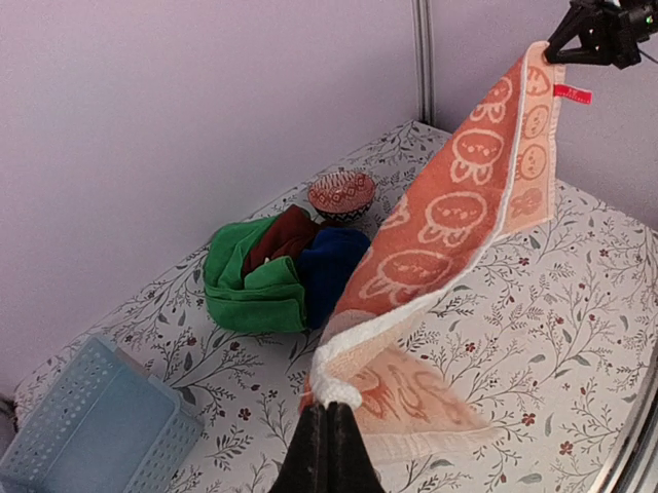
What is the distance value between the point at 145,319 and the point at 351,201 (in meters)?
0.417

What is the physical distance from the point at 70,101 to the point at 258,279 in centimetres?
36.7

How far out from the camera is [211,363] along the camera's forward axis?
1.499ft

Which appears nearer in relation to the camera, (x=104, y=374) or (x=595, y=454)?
(x=595, y=454)

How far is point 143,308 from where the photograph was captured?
0.546 m

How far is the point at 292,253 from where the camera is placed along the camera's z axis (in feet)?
1.559

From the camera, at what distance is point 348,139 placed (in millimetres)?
751

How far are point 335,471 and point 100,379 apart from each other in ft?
1.723

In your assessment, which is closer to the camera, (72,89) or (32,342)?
(72,89)

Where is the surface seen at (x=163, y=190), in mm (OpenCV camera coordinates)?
(-265, -84, 530)

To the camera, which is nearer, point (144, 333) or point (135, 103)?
point (135, 103)

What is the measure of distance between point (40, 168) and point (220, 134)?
11.71 inches

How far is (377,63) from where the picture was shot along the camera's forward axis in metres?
0.694

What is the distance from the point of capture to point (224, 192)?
611 millimetres

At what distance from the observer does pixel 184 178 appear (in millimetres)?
545

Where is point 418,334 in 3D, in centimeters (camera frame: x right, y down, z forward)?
(12.3, 12.2, 44.1)

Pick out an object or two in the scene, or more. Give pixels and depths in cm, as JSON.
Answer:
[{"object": "small red tag", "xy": [573, 95], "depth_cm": 31.1}]

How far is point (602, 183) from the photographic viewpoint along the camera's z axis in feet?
1.882
